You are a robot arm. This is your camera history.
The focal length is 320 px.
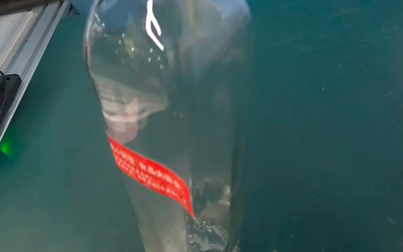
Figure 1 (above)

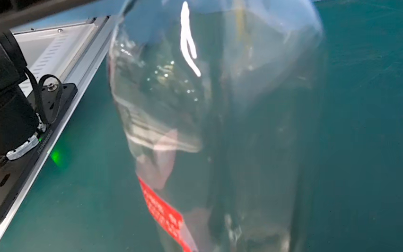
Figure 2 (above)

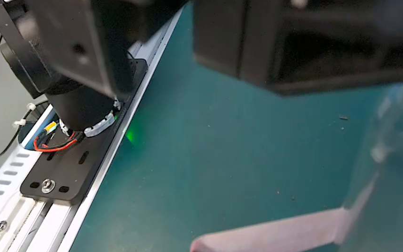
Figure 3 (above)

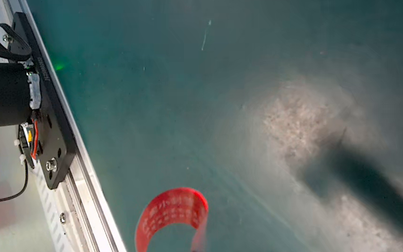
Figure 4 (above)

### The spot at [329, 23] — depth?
I'd say 12.4cm.

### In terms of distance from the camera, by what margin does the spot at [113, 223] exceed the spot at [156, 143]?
5.1cm more distance.

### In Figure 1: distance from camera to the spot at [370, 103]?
That's 34.5cm.

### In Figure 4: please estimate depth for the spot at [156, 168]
Depth: 21.2cm.

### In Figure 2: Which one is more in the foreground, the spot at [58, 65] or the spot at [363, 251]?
The spot at [363, 251] is closer to the camera.

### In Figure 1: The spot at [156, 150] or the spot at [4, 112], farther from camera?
That's the spot at [4, 112].

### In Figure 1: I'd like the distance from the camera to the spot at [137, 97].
About 10.9cm.

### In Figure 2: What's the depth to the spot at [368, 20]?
43.3cm from the camera.

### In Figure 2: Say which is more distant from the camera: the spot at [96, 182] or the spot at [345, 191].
The spot at [96, 182] is more distant.

